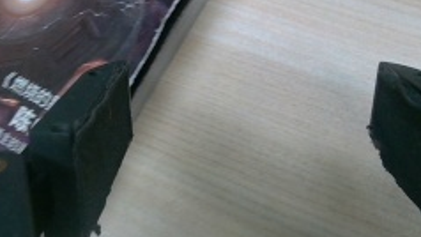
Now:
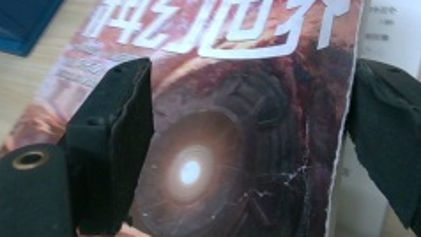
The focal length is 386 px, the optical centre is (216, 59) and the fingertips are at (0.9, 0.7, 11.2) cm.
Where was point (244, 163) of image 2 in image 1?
out of view
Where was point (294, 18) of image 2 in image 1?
out of view
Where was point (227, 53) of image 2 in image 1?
out of view
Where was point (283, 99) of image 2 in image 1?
out of view
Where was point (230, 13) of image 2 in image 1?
out of view
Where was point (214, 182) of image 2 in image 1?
[51, 1]
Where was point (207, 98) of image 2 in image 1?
out of view
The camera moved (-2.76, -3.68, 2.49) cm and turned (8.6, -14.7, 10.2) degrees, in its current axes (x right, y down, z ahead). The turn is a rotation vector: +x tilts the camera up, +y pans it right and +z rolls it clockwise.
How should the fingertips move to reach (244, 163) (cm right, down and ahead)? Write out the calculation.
Match in image 1: out of view, so can't triangulate
Depth ≈ 14.3 cm
Right of the camera = (x - centre x) × depth / focal length = (244 - 216) × 14.3 / 386 = 1.0 cm
Down from the camera = (y - centre y) × depth / focal length = (163 - 59) × 14.3 / 386 = 3.9 cm
From the fingertips = (right, down, depth) - fingertips = (1.0, 3.9, 14.3) - (0.9, 0.7, 11.2) = (0.1, 3.2, 3.1) cm
Between the fingers? no
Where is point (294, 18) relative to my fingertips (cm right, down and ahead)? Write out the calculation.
Match in image 1: out of view, so can't triangulate
Depth ≈ 16.6 cm
Right of the camera = (x - centre x) × depth / focal length = (294 - 216) × 16.6 / 386 = 3.4 cm
Down from the camera = (y - centre y) × depth / focal length = (18 - 59) × 16.6 / 386 = -1.8 cm
From the fingertips = (right, down, depth) - fingertips = (3.4, -1.8, 16.6) - (0.9, 0.7, 11.2) = (2.5, -2.5, 5.4) cm
Between the fingers? no
